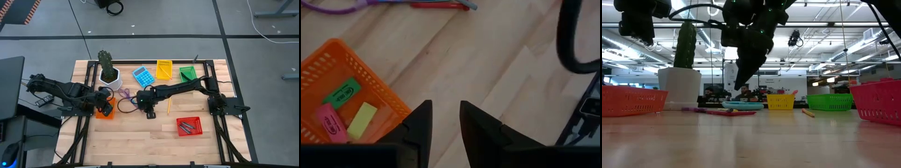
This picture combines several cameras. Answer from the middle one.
### Please estimate how far the orange bin at [305, 97] lies ahead of the gripper tips along its pointing axis.
(1) 2.0 cm (2) 3.5 cm (3) 6.0 cm (4) 10.4 cm
4

### For the next grasp on the orange bin at [305, 97], shift left or shift right?
(1) left (2) right
1

